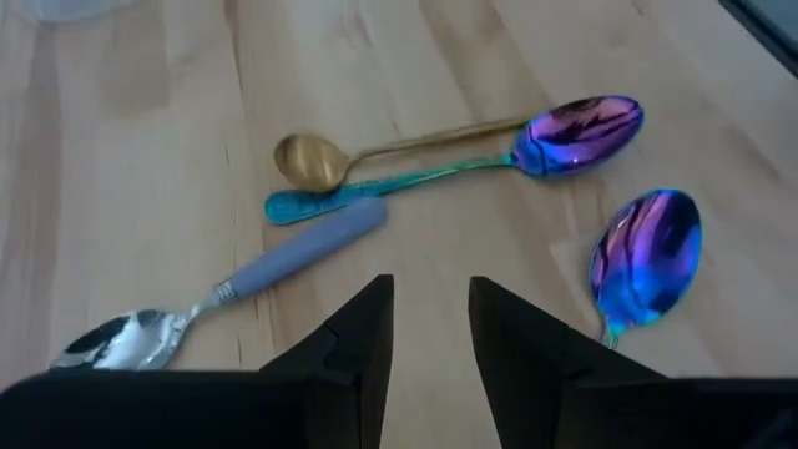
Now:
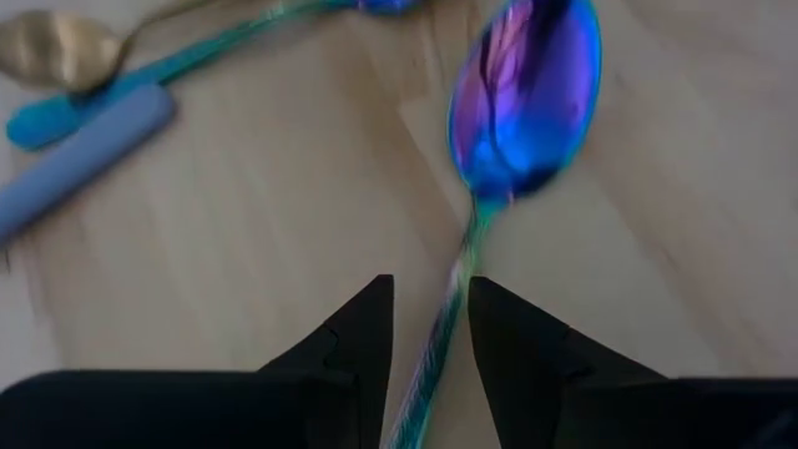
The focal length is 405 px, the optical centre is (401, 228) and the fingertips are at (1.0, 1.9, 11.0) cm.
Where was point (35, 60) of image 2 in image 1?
[307, 169]
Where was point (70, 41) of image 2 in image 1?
[326, 159]
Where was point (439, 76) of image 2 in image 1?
[577, 229]
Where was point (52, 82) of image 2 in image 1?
[314, 184]
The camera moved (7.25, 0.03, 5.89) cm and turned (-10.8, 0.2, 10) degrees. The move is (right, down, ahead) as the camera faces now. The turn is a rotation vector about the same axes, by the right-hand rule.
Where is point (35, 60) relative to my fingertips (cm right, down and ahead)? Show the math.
In image 1: (307, 169)
Lens distortion: small
Without the rotation = (307, 169) rotated by (10.8, -0.2, -10) degrees = (285, 107)
Parallax in x = 285 − 35 = 250 px
Pixels from centre = 285 − 401 = -116 px
Depth = (focal length × move right − pixels from centre × move ahead) ÷ parallax = (405 × 7.25 − (-116) × 5.89) ÷ 250 = (2936.25 − (-683.24)) ÷ 250 = 3619.49 ÷ 250 = 14.5 cm
Right of the camera ≈ -13.3 cm
Down from the camera ≈ -6.1 cm
From the fingertips = (right, down, depth) − fingertips = (-13.3, -6.1, 14.5) − (1.0, 1.9, 11.0) = (-14.3, -8.0, 3.5) cm
Would closing now pinch that exact spot? no
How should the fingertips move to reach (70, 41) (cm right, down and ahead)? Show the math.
In image 1: (326, 159)
Lens distortion: small
Without the rotation = (326, 159) rotated by (10.8, -0.2, -10) degrees = (303, 92)
Parallax in x = 303 − 70 = 233 px
Pixels from centre = 303 − 401 = -98 px
Depth = (focal length × move right − pixels from centre × move ahead) ÷ parallax = (405 × 7.25 − (-98) × 5.89) ÷ 233 = (2936.25 − (-577.22)) ÷ 233 = 3513.47 ÷ 233 = 15.1 cm
Right of the camera ≈ -12.5 cm
Down from the camera ≈ -7.1 cm
From the fingertips = (right, down, depth) − fingertips = (-12.5, -7.1, 15.1) − (1.0, 1.9, 11.0) = (-13.5, -9.0, 4.1) cm
Would closing now pinch that exact spot? no
